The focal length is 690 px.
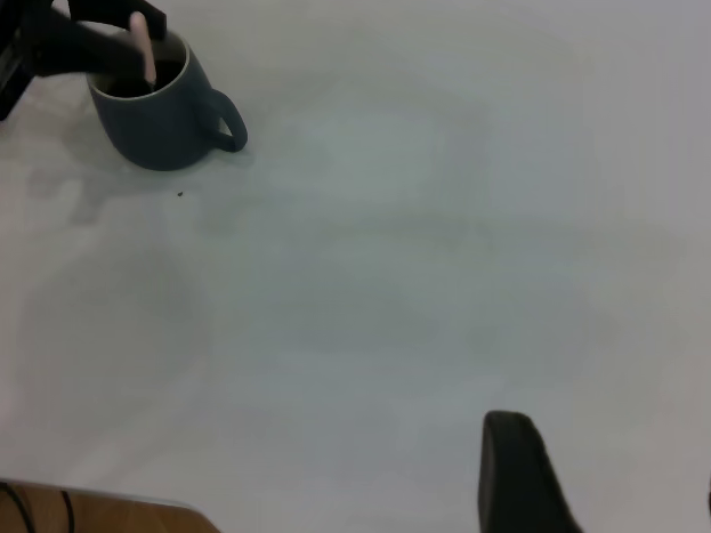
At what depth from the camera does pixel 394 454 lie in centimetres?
42.1

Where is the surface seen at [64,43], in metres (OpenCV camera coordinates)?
(-0.158, -0.121, 0.379)

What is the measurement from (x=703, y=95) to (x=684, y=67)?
3.0 centimetres

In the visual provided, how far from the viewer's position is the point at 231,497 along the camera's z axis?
411 millimetres

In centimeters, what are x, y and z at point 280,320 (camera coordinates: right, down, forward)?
(-5.1, 3.6, 46.5)

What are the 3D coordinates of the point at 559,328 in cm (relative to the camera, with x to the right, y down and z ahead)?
(13.4, 4.1, 45.9)

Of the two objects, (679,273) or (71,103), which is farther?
(71,103)

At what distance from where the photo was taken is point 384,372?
1.464 feet

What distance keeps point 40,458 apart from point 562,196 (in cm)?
39.0

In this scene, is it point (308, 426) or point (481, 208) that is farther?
point (481, 208)

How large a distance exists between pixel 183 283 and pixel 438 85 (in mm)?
257

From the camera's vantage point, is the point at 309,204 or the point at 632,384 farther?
the point at 309,204

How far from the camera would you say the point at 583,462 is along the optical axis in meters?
0.42

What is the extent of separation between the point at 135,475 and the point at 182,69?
10.87 inches

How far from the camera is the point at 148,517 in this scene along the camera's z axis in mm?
408

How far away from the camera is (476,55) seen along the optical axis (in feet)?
1.89

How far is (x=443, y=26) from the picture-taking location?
0.59 m

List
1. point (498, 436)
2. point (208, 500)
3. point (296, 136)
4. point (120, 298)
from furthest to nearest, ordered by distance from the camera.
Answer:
1. point (296, 136)
2. point (120, 298)
3. point (208, 500)
4. point (498, 436)

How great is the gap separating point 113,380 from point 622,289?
1.117 ft

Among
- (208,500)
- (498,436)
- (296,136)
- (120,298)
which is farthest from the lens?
(296,136)

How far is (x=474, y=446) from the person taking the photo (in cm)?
42.3

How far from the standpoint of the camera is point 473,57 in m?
0.57

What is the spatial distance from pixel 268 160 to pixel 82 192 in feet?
0.46
